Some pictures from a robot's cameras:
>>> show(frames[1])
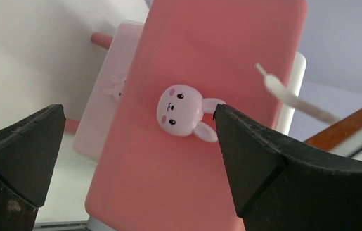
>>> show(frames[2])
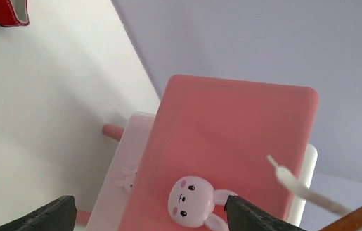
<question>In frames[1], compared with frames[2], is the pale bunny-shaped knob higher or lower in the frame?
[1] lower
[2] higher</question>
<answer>2</answer>
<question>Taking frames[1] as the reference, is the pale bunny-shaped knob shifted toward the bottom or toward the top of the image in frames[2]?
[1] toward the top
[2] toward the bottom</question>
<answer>2</answer>
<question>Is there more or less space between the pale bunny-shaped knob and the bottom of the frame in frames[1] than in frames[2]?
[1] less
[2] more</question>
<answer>2</answer>
